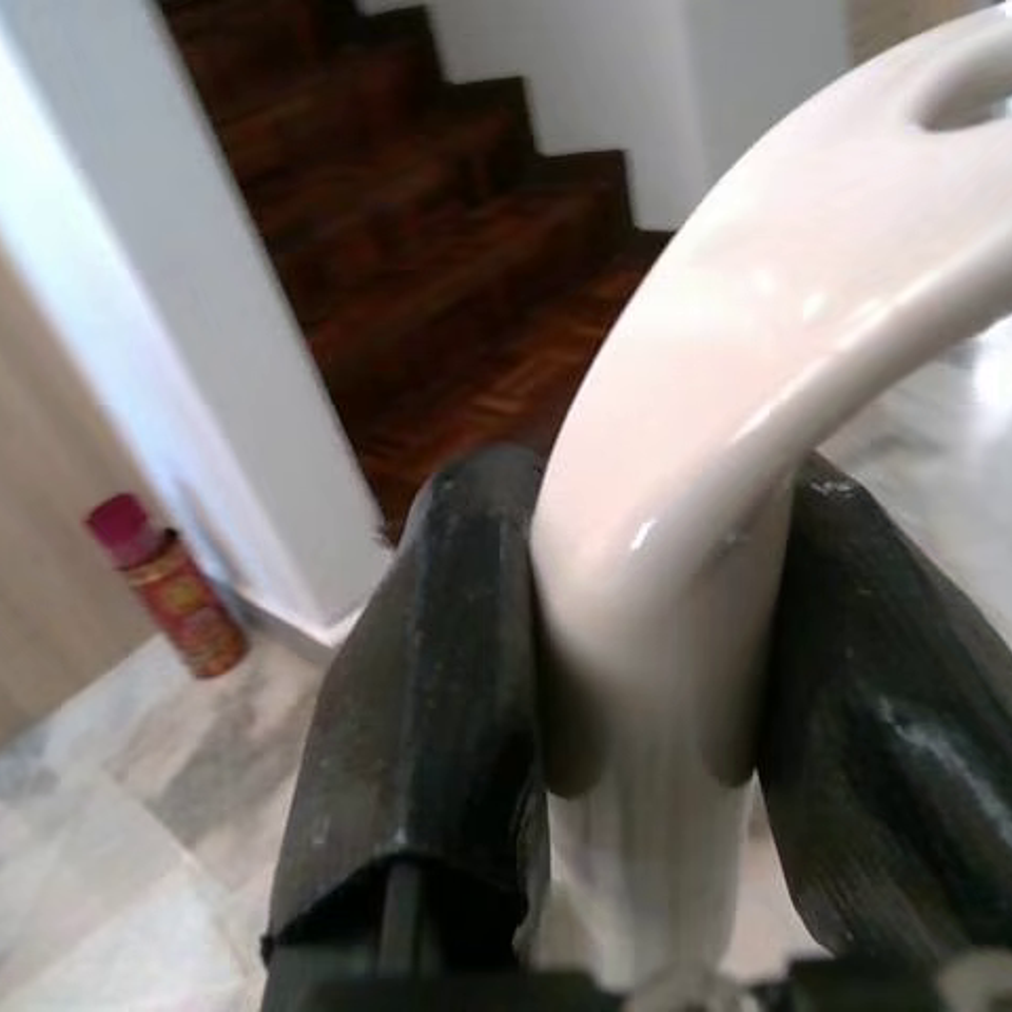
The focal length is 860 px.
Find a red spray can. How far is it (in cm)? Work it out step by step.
Pixel: (171, 580)
Opposite edges: (141, 604), (197, 563)
Size in pixels = √((197 - 141)² + (604 - 563)²) = 69 px
Physical size ≈ 9.6 cm
Depth = focal length × physical size / size in pixels = 860 × 9.6 / 69 = 119.7 cm
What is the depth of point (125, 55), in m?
0.85
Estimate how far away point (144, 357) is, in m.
1.01
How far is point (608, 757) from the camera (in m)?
0.07
